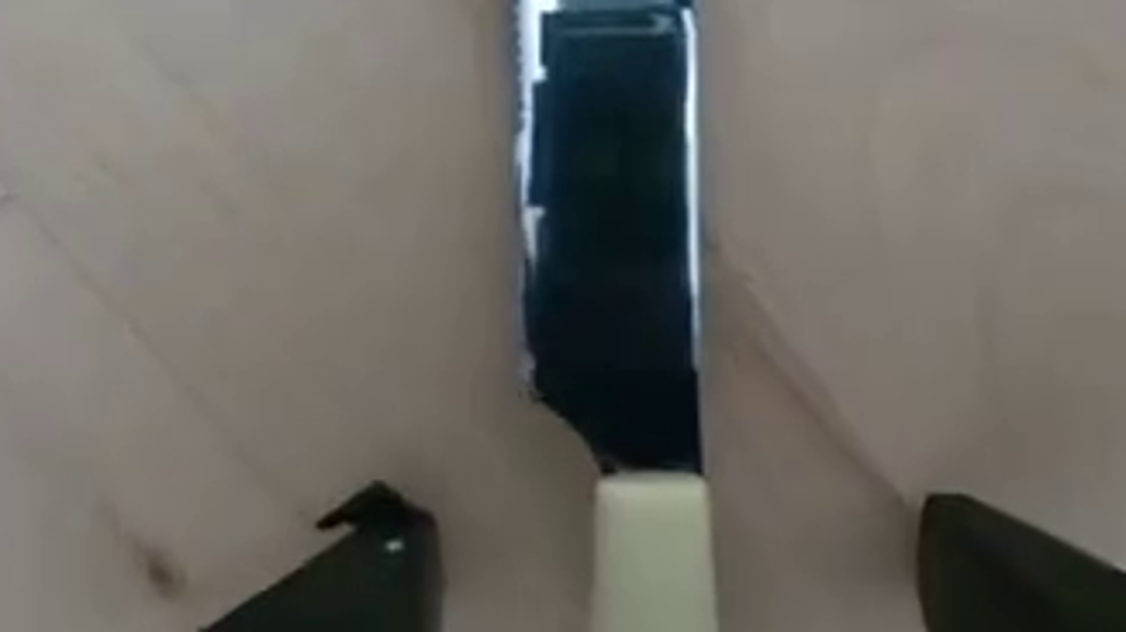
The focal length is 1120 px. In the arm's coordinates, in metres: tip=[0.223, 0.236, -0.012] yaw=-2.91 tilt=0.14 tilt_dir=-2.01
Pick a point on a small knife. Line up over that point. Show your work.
Small knife: at (630, 398)
Where the gripper would land: (672, 535)
Error right in the image: about -0.005 m
Error up in the image: about 0.017 m
Image right, in the arm's axes = (cos(yaw), sin(yaw)) = (cos(-2.91), sin(-2.91)) = (-0.973, -0.230)
Image up, in the arm's axes = (-sin(yaw), cos(yaw)) = (0.230, -0.973)
Move = error right * image right + error up * image up = -0.005 * (-0.973, -0.230) + 0.017 * (0.230, -0.973) = (0.009, -0.015) m
Goal = tip + move = (0.223, 0.236) + (0.009, -0.015) = (0.232, 0.221) m
Length of the move = sqrt(0.009^2 + (-0.015)^2) = 0.017 m
Already lined up (within 0.02 m)? 0.017 < 0.02, so yes
